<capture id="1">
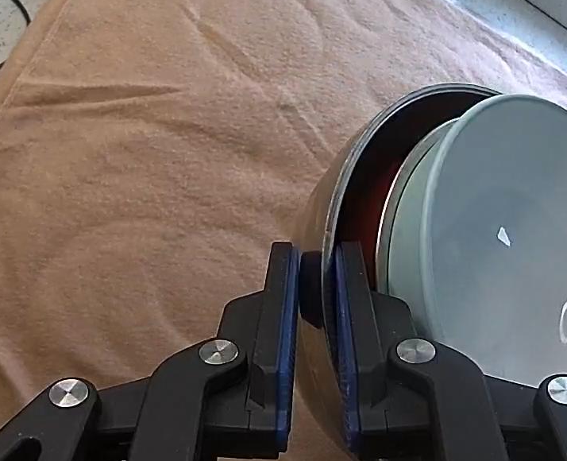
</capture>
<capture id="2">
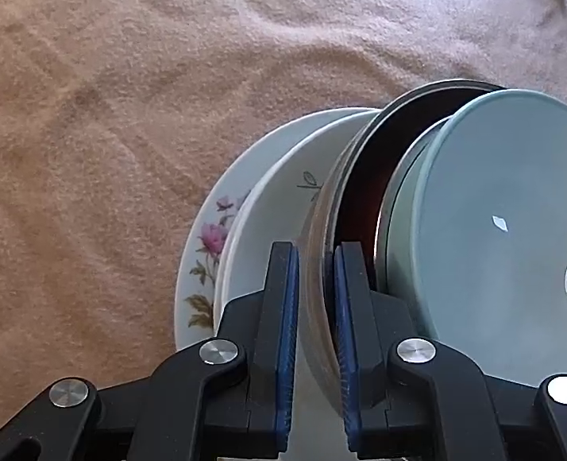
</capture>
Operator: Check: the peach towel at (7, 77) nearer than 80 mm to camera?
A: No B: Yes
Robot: A: No
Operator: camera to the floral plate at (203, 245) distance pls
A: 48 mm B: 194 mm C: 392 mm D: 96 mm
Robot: B: 194 mm
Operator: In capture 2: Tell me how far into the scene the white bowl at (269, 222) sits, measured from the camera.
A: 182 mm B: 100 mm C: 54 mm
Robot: A: 182 mm
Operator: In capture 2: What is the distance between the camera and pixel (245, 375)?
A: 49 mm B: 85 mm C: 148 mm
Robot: B: 85 mm
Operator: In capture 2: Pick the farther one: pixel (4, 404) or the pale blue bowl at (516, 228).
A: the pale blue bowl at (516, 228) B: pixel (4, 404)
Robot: B: pixel (4, 404)
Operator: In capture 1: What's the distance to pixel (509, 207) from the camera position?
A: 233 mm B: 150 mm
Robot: B: 150 mm
